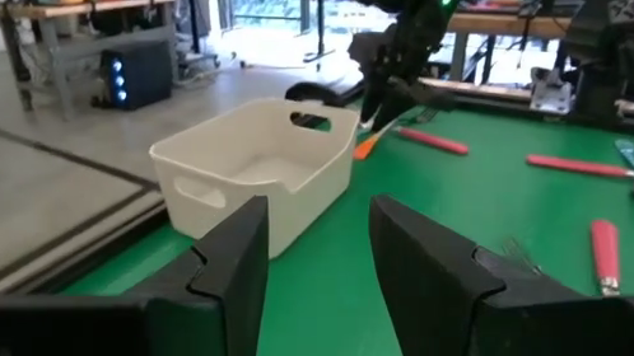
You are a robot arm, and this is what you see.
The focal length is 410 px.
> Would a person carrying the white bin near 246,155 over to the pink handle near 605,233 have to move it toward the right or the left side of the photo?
right
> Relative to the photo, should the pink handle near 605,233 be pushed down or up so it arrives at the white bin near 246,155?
up
